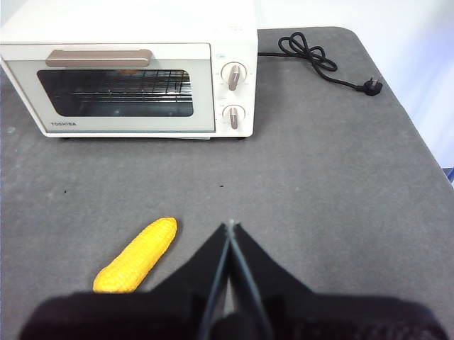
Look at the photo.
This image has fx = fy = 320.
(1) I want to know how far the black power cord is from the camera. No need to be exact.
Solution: 74 cm
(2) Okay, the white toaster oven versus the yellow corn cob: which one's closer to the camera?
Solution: the yellow corn cob
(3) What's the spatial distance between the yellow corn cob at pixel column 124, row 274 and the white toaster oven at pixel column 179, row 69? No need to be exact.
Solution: 28 cm
